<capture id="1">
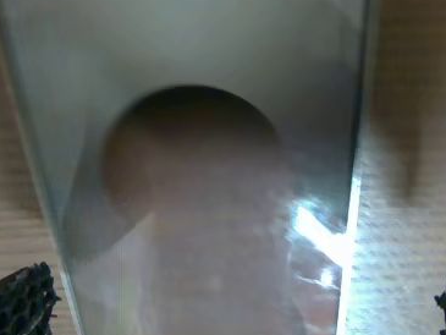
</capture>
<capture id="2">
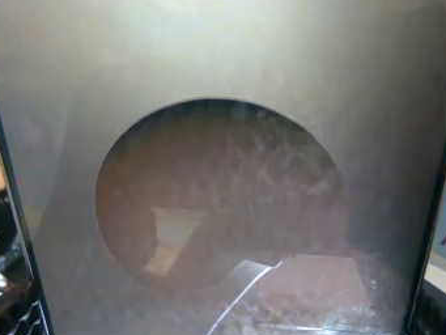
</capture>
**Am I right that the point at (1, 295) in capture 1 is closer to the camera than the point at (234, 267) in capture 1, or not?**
yes

